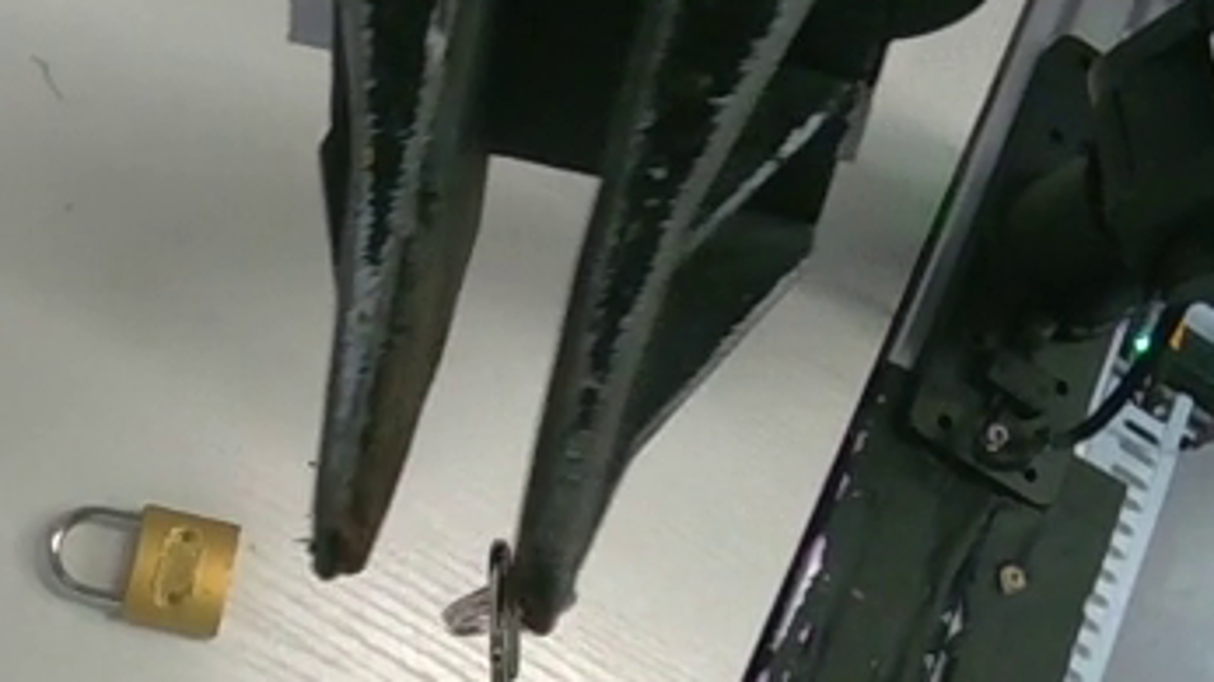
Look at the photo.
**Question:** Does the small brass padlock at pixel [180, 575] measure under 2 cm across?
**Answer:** no

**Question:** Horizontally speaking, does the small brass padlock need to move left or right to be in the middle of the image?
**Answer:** right

